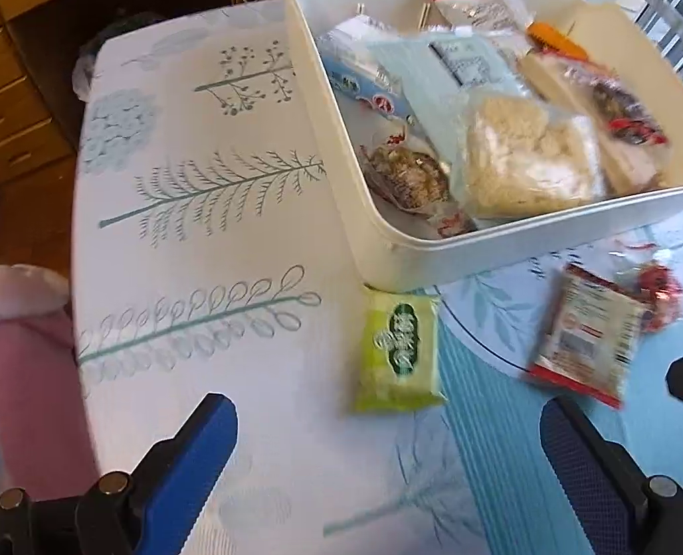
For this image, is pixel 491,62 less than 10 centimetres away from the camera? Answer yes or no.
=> No
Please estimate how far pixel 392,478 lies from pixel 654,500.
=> Approx. 16 centimetres
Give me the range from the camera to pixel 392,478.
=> Approx. 20 centimetres
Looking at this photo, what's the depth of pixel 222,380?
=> Approx. 21 centimetres
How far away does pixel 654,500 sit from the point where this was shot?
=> Approx. 6 centimetres
